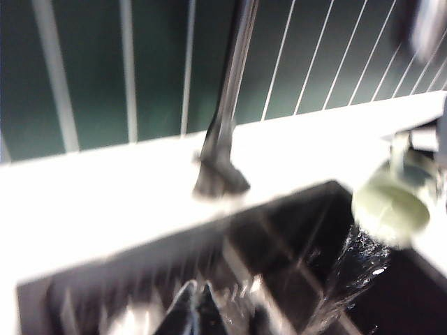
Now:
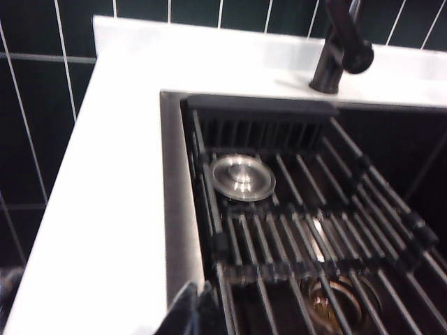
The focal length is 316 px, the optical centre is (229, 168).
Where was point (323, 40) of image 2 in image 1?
[202, 133]
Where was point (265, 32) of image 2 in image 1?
[134, 141]
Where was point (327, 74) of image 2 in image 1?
[210, 183]
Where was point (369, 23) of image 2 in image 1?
[242, 105]
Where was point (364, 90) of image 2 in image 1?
[249, 174]
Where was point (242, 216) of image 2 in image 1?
out of view
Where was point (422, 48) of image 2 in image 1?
[295, 112]
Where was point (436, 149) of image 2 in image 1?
[320, 216]
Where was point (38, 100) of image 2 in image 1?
out of view
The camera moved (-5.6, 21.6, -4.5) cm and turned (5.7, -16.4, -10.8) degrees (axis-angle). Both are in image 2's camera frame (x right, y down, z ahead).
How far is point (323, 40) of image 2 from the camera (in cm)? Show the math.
Match in image 1: (202, 133)
Lens distortion: small
With the camera's turn undone = (202, 133) rotated by (-5.7, 16.4, 10.8) degrees = (297, 168)
Shift in y = 168 - 40 = 128 px
Pixels from centre = 168 - 168 = 0 px
Depth = (focal length · move down - pixels from centre · move ahead) / shift = (316 · 21.6 - 0 · (-4.5)) / 128 = (6825.6 - 0) / 128 = 6825.6 / 128 = 53.3 cm
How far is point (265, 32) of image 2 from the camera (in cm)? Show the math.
Match in image 1: (134, 141)
Lens distortion: small
With the camera's turn undone = (134, 141) rotated by (-5.7, 16.4, 10.8) degrees = (230, 165)
Shift in y = 165 - 32 = 133 px
Pixels from centre = 165 - 168 = -3 px
Depth = (focal length · move down - pixels from centre · move ahead) / shift = (316 · 21.6 - (-3) · (-4.5)) / 133 = (6825.6 - 13.5) / 133 = 6812.1 / 133 = 51.2 cm
